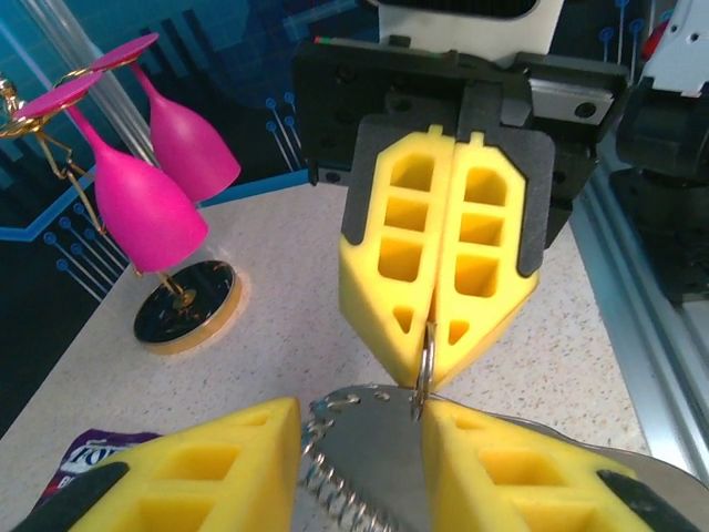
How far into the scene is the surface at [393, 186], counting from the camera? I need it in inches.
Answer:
Its depth is about 4.6 inches.
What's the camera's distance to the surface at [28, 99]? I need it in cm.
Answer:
The surface at [28, 99] sits about 64.2 centimeters away.
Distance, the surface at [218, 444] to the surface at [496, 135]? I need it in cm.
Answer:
Looks like 9.7 centimeters.
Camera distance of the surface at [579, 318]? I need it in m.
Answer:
It's roughly 0.392 meters from the lens.
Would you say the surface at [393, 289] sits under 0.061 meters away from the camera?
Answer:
no
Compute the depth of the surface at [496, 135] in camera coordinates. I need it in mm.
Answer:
Close to 113 millimeters.
